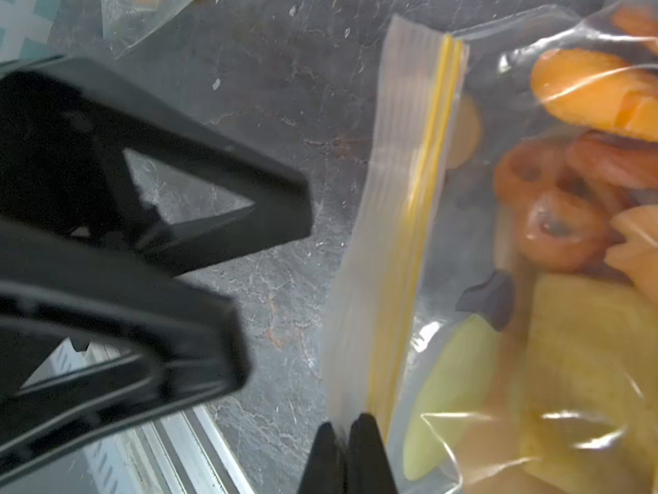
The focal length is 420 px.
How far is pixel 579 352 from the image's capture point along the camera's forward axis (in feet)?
0.39

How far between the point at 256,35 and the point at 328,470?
9.66 inches

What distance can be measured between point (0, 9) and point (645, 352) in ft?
2.27

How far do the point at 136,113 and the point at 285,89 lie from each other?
0.14 meters

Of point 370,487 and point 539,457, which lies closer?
point 370,487

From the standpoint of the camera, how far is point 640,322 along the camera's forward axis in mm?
109

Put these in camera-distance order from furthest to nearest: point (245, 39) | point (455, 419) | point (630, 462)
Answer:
point (245, 39), point (455, 419), point (630, 462)

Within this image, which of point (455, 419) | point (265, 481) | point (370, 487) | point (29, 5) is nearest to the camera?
point (370, 487)

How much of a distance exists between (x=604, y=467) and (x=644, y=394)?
0.02 metres

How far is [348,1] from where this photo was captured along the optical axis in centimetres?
21.6

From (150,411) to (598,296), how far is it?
4.57 inches

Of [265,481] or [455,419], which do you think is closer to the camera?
[455,419]

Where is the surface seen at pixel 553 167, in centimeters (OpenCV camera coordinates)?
(7.3, -2.4, 13.4)

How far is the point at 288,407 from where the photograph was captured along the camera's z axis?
0.731 feet

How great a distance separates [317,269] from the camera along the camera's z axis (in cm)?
21.7

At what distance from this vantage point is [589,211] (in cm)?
12.2

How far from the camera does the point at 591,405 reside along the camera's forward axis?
0.382 ft

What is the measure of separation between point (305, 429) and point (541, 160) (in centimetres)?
15.8

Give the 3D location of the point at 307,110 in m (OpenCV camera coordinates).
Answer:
(-0.011, -0.071, 0.228)

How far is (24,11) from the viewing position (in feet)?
1.72

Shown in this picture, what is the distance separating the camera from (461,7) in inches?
6.97

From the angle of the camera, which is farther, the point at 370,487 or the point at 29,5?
the point at 29,5

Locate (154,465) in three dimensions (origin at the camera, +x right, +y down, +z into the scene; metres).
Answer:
(-0.113, 0.131, 0.290)
